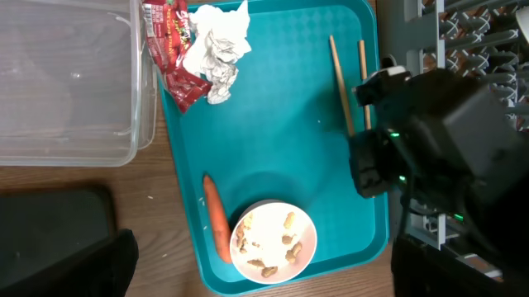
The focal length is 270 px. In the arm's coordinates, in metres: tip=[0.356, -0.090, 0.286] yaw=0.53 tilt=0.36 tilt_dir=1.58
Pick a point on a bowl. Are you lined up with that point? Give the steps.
Bowl: pixel (269, 211)
Spot straight below the gripper: (226, 143)
Error right in the image ≈ 0.061 m
Error up in the image ≈ -0.098 m
Image right, in the arm's axes = (cos(yaw), sin(yaw)) = (cos(0.53), sin(0.53)) = (0.863, 0.506)
Image up, in the arm's axes = (-sin(yaw), cos(yaw)) = (-0.506, 0.863)
Move = error right * image right + error up * image up = 0.061 * (0.863, 0.506) + (-0.098) * (-0.506, 0.863) = (0.102, -0.054) m
New position = tip + move = (0.356, -0.090) + (0.102, -0.054) = (0.458, -0.144) m
Length of the move = sqrt(0.102^2 + (-0.054)^2) = 0.115 m
Lined up (within 0.02 m)? 0.115 >= 0.02, so no
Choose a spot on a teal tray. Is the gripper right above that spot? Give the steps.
Teal tray: pixel (265, 140)
Spot straight below the gripper: (226, 143)
Error right in the image ≈ 0.056 m
Error up in the image ≈ 0.004 m
Image right, in the arm's axes = (cos(yaw), sin(yaw)) = (cos(0.53), sin(0.53)) = (0.863, 0.506)
Image up, in the arm's axes = (-sin(yaw), cos(yaw)) = (-0.506, 0.863)
Move = error right * image right + error up * image up = 0.056 * (0.863, 0.506) + 0.004 * (-0.506, 0.863) = (0.046, 0.032) m
New position = tip + move = (0.356, -0.090) + (0.046, 0.032) = (0.402, -0.058) m
Length of the move = sqrt(0.046^2 + 0.032^2) = 0.056 m
Lined up (within 0.02 m)? 0.056 >= 0.02, so no
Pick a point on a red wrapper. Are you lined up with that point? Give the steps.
Red wrapper: pixel (166, 16)
Spot straight below the gripper: (226, 143)
Error right in the image ≈ -0.069 m
Error up in the image ≈ 0.153 m
Image right, in the arm's axes = (cos(yaw), sin(yaw)) = (cos(0.53), sin(0.53)) = (0.863, 0.506)
Image up, in the arm's axes = (-sin(yaw), cos(yaw)) = (-0.506, 0.863)
Move = error right * image right + error up * image up = -0.069 * (0.863, 0.506) + 0.153 * (-0.506, 0.863) = (-0.137, 0.097) m
New position = tip + move = (0.356, -0.090) + (-0.137, 0.097) = (0.219, 0.007) m
Length of the move = sqrt((-0.137)^2 + 0.097^2) = 0.168 m
Lined up (within 0.02 m)? 0.168 >= 0.02, so no
